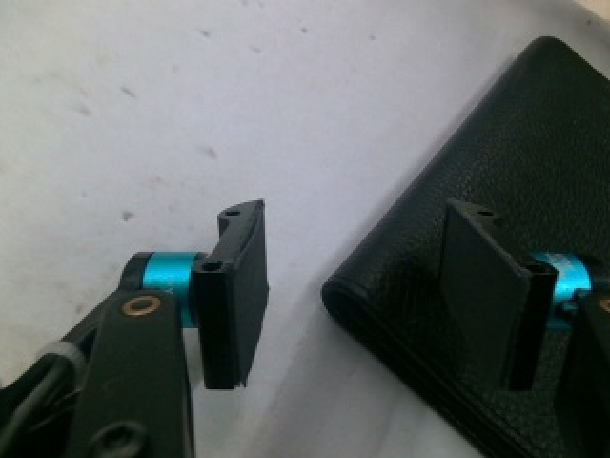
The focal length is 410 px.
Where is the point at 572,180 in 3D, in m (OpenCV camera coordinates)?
(0.106, -0.019, 0.160)

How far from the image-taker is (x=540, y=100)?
0.181 meters

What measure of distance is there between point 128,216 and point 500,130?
0.460 ft

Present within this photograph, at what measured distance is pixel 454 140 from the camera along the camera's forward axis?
6.20 inches

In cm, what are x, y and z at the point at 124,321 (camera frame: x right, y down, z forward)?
(-2.7, 1.4, 6.4)

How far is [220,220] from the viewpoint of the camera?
9.3 cm

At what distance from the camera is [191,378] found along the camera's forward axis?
0.312 ft

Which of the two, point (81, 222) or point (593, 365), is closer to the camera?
point (593, 365)

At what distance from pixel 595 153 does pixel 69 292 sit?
0.663ft

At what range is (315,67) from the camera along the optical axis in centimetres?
16.5

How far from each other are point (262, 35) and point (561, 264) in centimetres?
13.9

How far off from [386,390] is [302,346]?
0.98 inches

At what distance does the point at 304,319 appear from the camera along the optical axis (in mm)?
111

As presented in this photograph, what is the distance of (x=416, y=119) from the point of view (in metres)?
0.166

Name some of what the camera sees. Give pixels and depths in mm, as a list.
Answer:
- wallet [561, 180]: 158 mm
- bare white mat [151, 115]: 131 mm

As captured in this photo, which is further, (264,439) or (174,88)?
(174,88)

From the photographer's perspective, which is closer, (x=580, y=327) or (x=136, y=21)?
(x=580, y=327)

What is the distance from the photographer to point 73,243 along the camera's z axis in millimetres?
105
